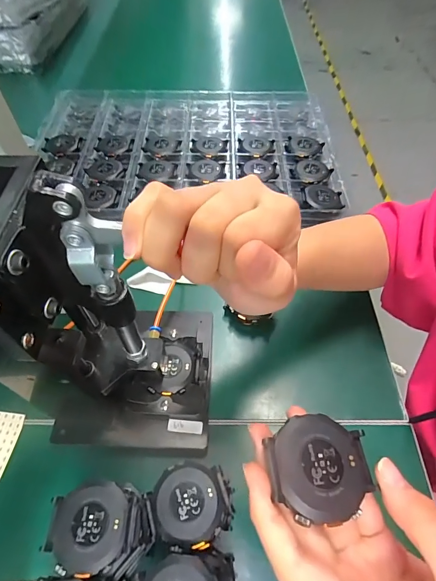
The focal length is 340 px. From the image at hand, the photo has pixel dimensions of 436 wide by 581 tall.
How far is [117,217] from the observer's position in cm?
43.0

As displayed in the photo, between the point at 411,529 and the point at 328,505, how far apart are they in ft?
0.11

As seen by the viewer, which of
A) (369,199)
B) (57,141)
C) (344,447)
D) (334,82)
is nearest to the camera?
(344,447)

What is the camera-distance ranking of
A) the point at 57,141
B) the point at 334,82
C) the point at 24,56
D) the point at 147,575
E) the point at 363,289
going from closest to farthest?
the point at 147,575 < the point at 363,289 < the point at 57,141 < the point at 24,56 < the point at 334,82

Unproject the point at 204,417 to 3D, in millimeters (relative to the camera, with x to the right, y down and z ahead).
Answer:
(-12, 112, 302)

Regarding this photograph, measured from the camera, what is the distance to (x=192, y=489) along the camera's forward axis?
0.761ft

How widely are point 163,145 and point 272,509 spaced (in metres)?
0.48

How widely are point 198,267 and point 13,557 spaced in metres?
0.28

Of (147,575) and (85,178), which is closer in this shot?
(147,575)

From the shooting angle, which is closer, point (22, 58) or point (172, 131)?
point (172, 131)

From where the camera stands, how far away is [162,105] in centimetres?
59.8

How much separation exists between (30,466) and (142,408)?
107 mm

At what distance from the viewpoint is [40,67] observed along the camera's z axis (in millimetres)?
732

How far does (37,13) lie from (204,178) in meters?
0.64

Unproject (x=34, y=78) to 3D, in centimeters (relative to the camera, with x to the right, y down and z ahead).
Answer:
(-38.9, -45.1, 72.5)

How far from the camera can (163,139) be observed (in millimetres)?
510

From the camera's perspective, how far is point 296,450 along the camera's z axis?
169 millimetres

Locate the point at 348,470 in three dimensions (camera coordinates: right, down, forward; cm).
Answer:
(6.4, 8.9, 16.9)

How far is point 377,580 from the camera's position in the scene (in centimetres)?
15.7

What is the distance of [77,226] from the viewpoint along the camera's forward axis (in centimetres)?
16.6

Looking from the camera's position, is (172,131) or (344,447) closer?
(344,447)

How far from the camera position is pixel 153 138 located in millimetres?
521

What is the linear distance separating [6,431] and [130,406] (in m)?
0.12
